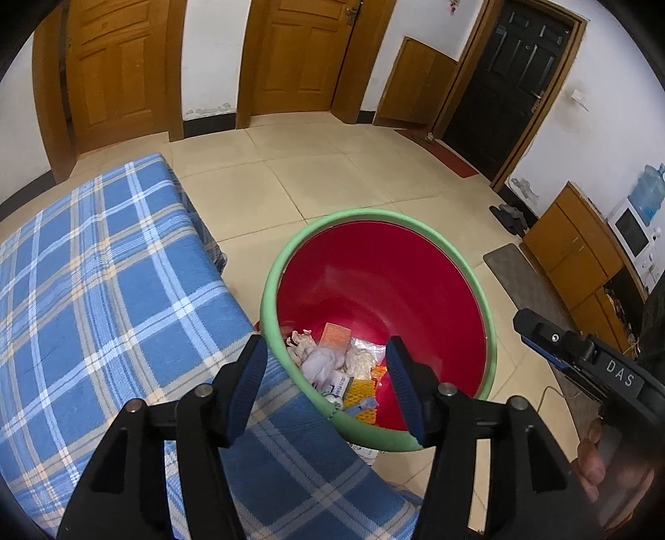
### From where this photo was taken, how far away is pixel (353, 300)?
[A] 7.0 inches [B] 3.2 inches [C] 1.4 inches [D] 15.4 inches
[D]

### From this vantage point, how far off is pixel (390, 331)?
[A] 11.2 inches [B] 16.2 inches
[B]

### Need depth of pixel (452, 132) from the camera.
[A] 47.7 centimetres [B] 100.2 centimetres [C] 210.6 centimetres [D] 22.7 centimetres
[C]

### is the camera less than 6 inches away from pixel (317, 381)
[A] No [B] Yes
[A]

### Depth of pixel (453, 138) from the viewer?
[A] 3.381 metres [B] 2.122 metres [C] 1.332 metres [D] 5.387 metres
[B]

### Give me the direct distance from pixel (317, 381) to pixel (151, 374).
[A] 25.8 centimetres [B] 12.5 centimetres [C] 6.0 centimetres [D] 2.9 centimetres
[A]

